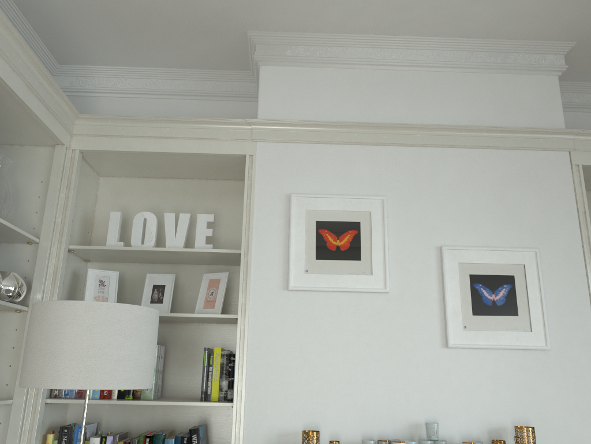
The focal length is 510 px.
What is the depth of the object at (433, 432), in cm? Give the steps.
Edge pixels: (432, 422), (432, 440)
True size ≈ 8.2 cm
Size in pixels = 440 - 422 = 18 px
Depth = focal length * true size / size in pixels = 510 * 8.2 / 18 = 232.3 cm
